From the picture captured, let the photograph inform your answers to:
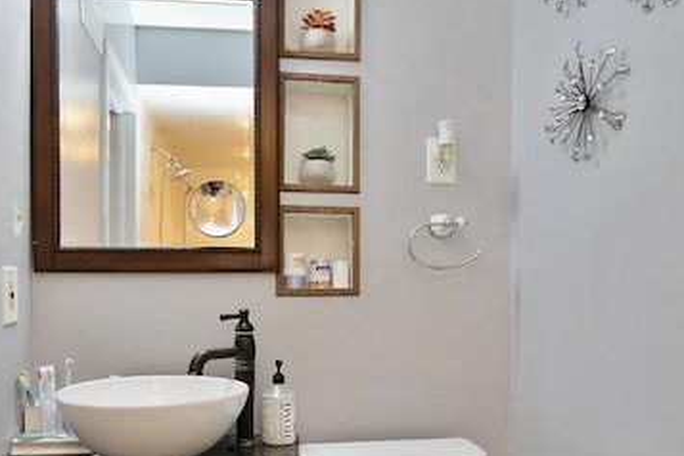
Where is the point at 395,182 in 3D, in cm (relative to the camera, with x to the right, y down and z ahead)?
(15, -12, 160)

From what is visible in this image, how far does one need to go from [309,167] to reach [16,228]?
78 cm

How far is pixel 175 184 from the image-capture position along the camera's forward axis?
1.47 meters

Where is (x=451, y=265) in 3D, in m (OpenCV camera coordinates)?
(0.31, 0.12, 1.60)

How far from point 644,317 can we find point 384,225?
0.69 meters

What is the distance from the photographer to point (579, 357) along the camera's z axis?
1319 mm

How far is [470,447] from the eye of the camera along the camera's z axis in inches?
56.0

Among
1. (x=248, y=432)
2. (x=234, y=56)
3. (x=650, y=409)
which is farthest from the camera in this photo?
(x=234, y=56)

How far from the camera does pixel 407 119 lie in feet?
5.35

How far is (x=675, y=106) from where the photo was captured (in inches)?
43.7

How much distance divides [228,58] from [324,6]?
0.35m

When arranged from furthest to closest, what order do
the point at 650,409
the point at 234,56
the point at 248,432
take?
the point at 234,56, the point at 248,432, the point at 650,409

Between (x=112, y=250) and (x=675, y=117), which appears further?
(x=112, y=250)

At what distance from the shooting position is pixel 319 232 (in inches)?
62.5

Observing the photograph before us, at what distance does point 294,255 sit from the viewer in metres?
1.55

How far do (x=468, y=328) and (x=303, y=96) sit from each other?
0.83 m

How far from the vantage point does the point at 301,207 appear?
153 centimetres

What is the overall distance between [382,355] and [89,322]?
820 millimetres

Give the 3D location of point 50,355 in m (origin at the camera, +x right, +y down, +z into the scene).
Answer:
(-0.78, 0.34, 1.35)

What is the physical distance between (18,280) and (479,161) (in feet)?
4.25

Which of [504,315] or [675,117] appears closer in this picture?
[675,117]

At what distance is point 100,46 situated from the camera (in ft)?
4.94

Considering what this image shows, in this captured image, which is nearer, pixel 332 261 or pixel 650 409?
pixel 650 409
